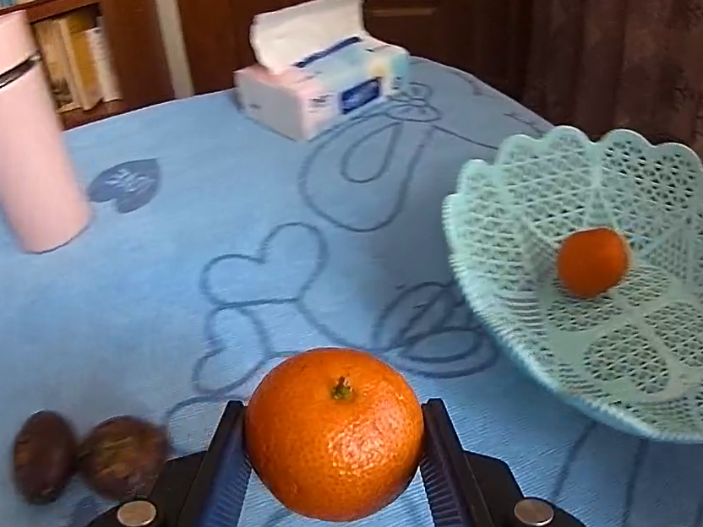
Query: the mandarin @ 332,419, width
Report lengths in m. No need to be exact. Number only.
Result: 0.04
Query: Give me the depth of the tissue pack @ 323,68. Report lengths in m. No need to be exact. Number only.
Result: 0.39
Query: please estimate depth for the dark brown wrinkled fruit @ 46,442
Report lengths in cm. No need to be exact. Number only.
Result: 19
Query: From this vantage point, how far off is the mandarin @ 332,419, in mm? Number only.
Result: 99
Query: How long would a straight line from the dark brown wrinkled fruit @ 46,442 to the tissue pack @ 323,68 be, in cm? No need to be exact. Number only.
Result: 33
